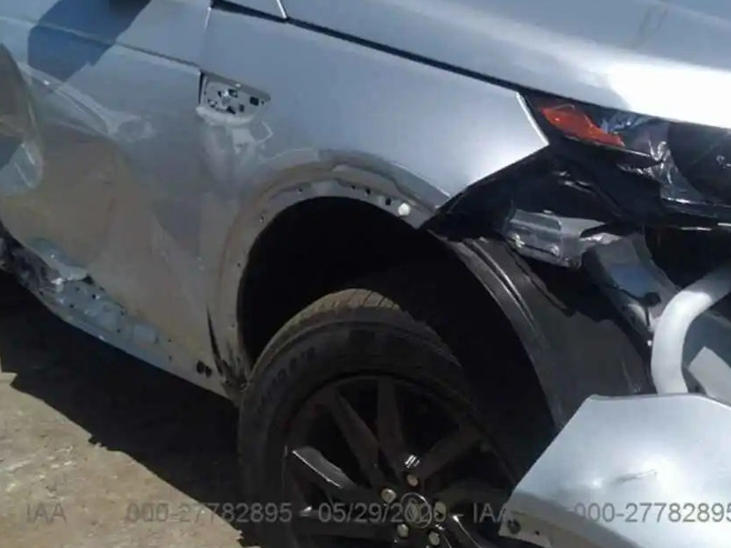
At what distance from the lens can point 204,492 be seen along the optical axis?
11.5 feet

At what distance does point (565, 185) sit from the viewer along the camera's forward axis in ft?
6.82

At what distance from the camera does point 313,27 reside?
97.7 inches

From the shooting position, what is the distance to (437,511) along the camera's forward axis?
7.91 feet

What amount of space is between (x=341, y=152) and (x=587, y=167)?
1.55 feet

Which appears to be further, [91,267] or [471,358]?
[91,267]

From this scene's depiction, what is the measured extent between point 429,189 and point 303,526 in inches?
32.4

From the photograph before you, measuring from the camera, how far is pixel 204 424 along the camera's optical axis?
3868 millimetres

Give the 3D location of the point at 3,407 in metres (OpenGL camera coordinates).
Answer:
(-1.03, -0.38, -4.08)

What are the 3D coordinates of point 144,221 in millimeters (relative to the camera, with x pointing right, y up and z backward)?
(-465, 116, -2957)

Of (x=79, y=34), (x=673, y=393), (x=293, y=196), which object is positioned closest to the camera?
(x=673, y=393)

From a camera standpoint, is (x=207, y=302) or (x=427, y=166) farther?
(x=207, y=302)

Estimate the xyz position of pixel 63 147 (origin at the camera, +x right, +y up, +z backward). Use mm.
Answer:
(-684, 292, -3187)

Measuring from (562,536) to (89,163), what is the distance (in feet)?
5.16

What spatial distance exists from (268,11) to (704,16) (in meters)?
0.83

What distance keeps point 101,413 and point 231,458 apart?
1.66ft

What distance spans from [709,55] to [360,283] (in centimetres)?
76

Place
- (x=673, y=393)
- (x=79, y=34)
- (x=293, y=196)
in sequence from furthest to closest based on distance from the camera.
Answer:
(x=79, y=34) > (x=293, y=196) > (x=673, y=393)

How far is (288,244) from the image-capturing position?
2.64m

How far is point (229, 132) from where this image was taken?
261 cm

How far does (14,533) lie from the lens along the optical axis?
3.39 m

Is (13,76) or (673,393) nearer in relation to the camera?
(673,393)

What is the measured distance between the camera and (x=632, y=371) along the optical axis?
198cm
